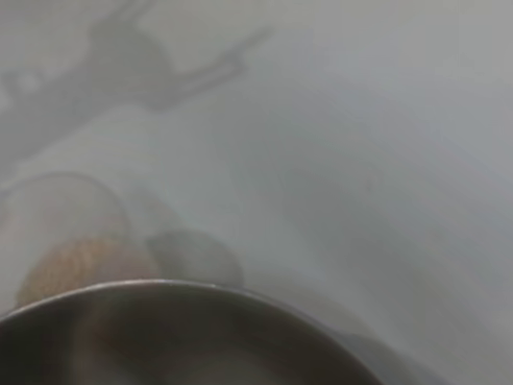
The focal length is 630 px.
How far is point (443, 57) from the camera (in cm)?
32.1
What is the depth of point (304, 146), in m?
0.310
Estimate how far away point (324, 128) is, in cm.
31.3
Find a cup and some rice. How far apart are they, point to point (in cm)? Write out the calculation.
Cup: pixel (31, 235), depth ≈ 30.9 cm
Rice: pixel (76, 266), depth ≈ 29.9 cm
Gap across the image ≈ 2.9 cm
Depth gap = 30.9 - 29.9 = 1.0 cm
Distance = sqrt(gap across the image^2 + depth gap^2) = sqrt(2.9^2 + 1.0^2) = 3.1 cm
